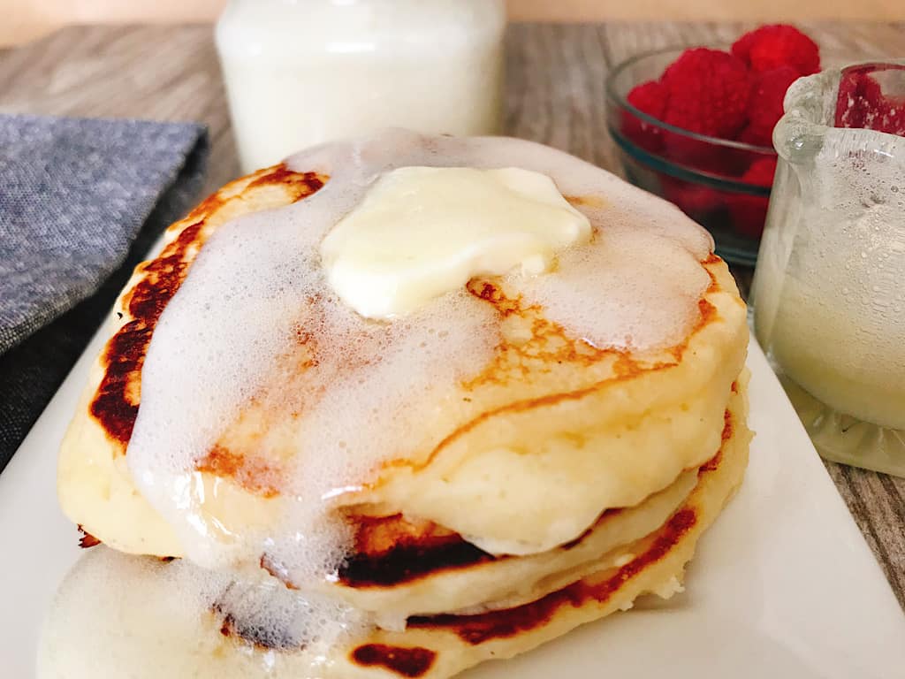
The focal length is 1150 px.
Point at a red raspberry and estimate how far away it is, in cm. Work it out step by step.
Pixel: (779, 49)
Edge pixels: (733, 44), (819, 54)
Apparent size = sqrt((819 - 733)**2 + (54 - 44)**2) = 87 px
True size ~ 2.2 cm
Depth = focal length * true size / apparent size = 1150 * 2.2 / 87 = 29.1 cm
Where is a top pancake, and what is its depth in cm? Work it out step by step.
Pixel: (461, 429)
Edge pixels: (71, 429), (727, 385)
Apparent size = sqrt((727 - 71)**2 + (429 - 385)**2) = 657 px
True size ~ 10.1 cm
Depth = focal length * true size / apparent size = 1150 * 10.1 / 657 = 17.7 cm
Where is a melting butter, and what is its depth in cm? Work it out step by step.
Pixel: (445, 235)
Edge pixels: (324, 264), (574, 209)
Apparent size = sqrt((574 - 324)**2 + (264 - 209)**2) = 256 px
True size ~ 4.4 cm
Depth = focal length * true size / apparent size = 1150 * 4.4 / 256 = 19.8 cm
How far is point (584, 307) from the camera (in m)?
0.190
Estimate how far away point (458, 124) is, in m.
0.302
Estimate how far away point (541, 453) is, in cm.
17.1
